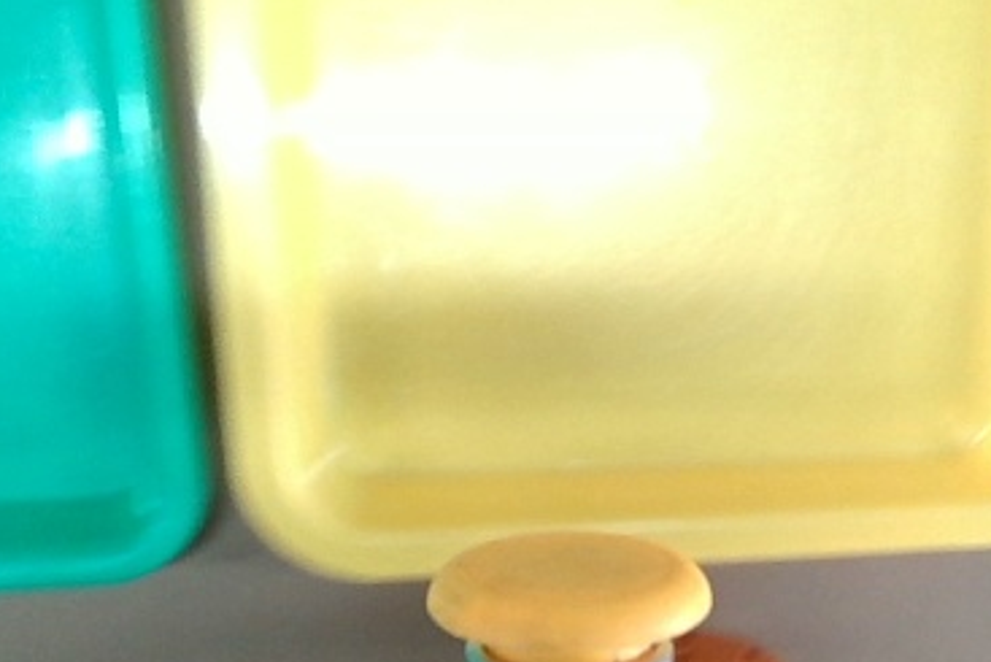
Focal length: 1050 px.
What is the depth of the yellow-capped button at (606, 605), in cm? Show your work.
Actual span ≈ 3.9 cm
Opposite edges: (427, 605), (708, 605)
Apparent span = 708 - 427 = 281 px
Distance = focal length * actual span / apparent span = 1050 * 3.9 / 281 = 14.6 cm
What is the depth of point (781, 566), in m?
0.356
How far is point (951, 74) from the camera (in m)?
0.327
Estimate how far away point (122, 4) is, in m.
0.264
